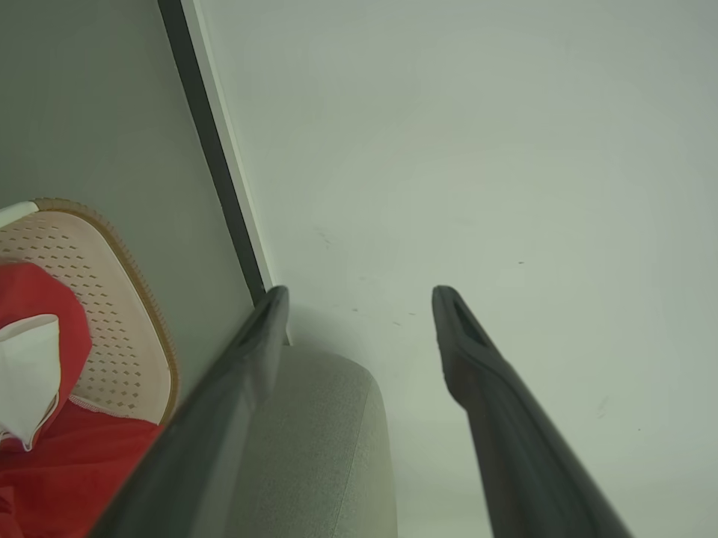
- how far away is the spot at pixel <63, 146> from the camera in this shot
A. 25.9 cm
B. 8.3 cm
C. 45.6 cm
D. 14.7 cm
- C
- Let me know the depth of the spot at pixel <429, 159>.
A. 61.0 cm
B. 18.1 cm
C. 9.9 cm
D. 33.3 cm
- A
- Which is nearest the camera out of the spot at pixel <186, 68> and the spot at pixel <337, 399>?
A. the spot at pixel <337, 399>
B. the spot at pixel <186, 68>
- B
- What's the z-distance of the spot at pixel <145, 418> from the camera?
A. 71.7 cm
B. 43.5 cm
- B
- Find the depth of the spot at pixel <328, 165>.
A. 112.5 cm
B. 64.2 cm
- B
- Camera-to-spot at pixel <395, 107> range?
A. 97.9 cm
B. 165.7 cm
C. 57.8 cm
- C
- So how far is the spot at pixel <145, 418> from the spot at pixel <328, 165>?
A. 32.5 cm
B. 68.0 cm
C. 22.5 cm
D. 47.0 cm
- D
